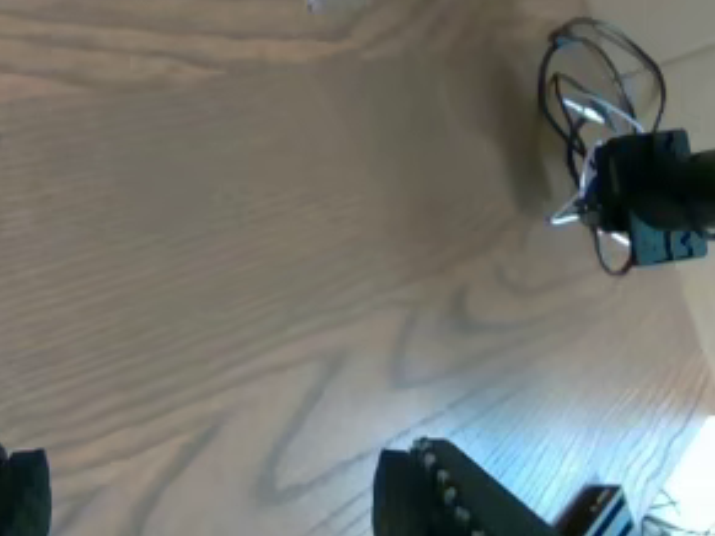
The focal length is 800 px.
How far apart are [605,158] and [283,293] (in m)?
0.314

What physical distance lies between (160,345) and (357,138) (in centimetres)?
22.9

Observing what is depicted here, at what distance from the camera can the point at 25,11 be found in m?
0.357

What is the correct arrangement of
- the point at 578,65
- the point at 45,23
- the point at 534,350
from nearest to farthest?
the point at 45,23
the point at 534,350
the point at 578,65

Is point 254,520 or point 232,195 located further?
point 232,195

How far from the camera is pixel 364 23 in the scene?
1.935ft

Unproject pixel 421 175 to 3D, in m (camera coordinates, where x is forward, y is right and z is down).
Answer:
(0.611, 0.045, -0.069)

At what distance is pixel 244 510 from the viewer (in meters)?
0.416

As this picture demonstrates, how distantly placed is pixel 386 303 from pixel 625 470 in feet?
1.168

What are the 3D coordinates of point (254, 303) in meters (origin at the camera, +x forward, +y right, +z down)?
(0.447, -0.058, 0.020)

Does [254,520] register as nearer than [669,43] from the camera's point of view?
Yes

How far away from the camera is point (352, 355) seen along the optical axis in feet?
1.667

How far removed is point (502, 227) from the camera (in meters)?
0.693

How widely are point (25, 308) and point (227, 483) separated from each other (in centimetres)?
14.2

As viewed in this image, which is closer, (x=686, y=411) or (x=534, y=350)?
(x=534, y=350)

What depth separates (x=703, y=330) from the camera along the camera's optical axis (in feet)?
3.344

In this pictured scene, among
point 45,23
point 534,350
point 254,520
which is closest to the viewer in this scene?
point 45,23

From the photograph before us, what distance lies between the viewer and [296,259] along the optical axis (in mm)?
482

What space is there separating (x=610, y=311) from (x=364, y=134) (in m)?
0.382

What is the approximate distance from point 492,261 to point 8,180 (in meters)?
0.424

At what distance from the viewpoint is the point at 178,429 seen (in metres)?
0.390

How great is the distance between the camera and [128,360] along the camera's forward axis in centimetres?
37.3

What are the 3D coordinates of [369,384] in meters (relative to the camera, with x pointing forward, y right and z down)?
(0.516, 0.005, 0.072)
